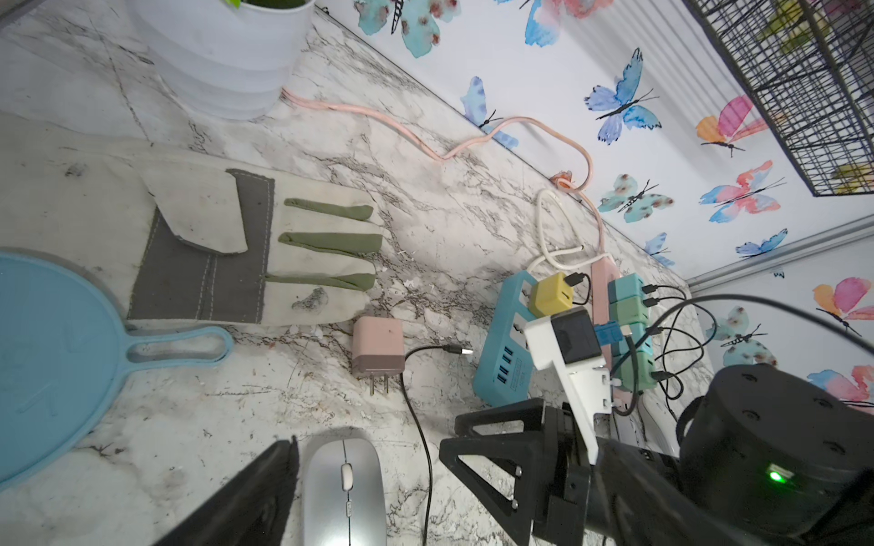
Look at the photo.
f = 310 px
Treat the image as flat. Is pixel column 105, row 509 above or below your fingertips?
In the image, pixel column 105, row 509 is below the fingertips.
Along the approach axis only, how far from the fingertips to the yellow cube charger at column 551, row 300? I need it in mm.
Looks like 235 millimeters.
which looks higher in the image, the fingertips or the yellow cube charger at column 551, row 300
The yellow cube charger at column 551, row 300 is higher in the image.
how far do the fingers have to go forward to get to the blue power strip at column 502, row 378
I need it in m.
About 0.175 meters, forward only.
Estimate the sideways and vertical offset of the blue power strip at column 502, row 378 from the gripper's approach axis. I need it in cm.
The sideways and vertical offset from the gripper's axis to the blue power strip at column 502, row 378 is 6.3 centimeters to the right and 14.0 centimeters down.
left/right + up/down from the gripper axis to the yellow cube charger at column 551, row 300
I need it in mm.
Aligning the claw with the yellow cube charger at column 551, row 300 in the tool frame takes 124 millimeters to the right and 89 millimeters down.
